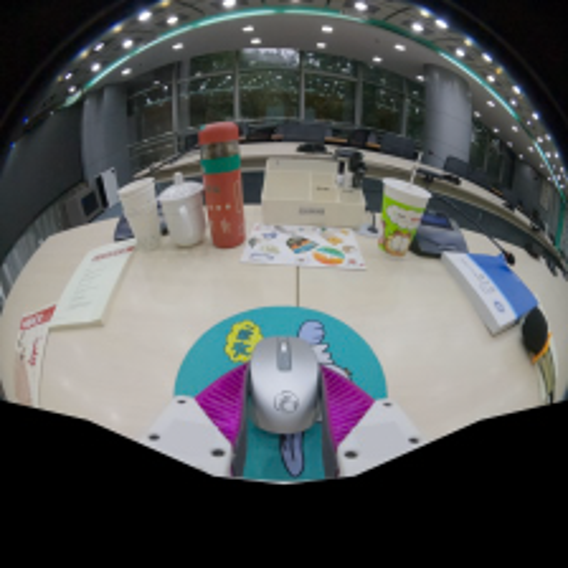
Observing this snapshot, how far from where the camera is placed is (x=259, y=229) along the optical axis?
1.493ft

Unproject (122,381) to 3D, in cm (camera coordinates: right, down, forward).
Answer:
(-19.2, 11.7, 18.9)

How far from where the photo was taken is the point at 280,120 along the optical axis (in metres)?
3.785

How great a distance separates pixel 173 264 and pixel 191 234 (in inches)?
2.53

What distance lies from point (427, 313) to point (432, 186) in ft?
5.240

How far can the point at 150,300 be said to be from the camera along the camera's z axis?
0.966 ft

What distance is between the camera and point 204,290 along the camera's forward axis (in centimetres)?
31.4

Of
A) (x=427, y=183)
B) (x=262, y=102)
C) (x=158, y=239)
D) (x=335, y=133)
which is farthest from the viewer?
(x=335, y=133)

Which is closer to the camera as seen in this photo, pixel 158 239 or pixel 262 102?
pixel 158 239

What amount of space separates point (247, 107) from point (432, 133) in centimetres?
370.1

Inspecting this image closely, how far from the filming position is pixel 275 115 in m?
3.706

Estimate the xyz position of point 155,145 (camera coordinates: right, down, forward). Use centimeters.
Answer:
(-280.4, -300.3, 350.1)

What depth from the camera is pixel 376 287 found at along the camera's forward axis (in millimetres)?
322

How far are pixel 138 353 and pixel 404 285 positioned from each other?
40.2 cm

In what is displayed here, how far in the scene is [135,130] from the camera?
319.3 centimetres

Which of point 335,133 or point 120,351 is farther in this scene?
point 335,133

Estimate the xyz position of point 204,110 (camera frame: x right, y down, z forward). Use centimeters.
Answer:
(-169.5, -365.6, 334.7)

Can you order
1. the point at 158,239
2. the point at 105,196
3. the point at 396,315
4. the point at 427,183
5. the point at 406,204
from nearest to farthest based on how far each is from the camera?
1. the point at 396,315
2. the point at 406,204
3. the point at 158,239
4. the point at 427,183
5. the point at 105,196

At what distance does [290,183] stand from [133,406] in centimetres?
50.4

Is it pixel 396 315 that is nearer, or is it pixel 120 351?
pixel 120 351

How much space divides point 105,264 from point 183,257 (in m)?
0.191

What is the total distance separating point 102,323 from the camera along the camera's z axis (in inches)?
9.67

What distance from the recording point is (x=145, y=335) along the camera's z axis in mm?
244
